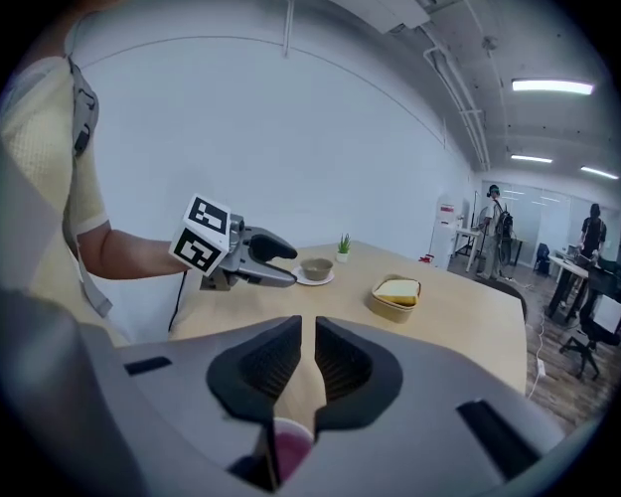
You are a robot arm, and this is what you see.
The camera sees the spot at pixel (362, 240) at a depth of 120.2 centimeters.
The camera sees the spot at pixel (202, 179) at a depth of 61.0 centimeters.
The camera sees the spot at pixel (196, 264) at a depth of 16.9 centimeters.
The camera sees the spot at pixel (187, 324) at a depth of 27.5 centimeters.
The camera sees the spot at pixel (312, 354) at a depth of 24.4 centimeters.
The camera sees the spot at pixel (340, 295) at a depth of 43.1 centimeters.
